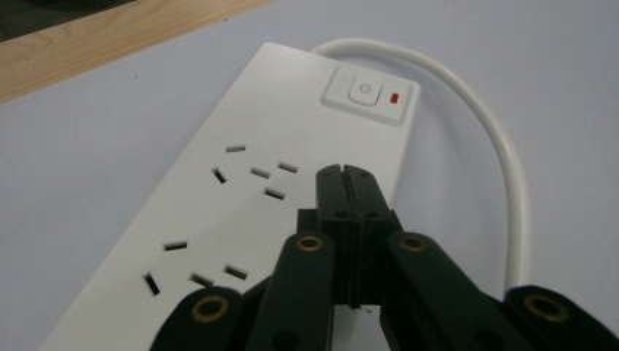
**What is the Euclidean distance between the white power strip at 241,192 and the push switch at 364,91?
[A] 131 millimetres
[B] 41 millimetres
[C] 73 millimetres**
C

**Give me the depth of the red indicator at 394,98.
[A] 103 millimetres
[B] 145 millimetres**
B

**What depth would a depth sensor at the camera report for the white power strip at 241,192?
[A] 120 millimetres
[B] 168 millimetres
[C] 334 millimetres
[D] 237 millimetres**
A

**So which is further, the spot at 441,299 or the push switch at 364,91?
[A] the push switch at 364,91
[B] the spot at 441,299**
A

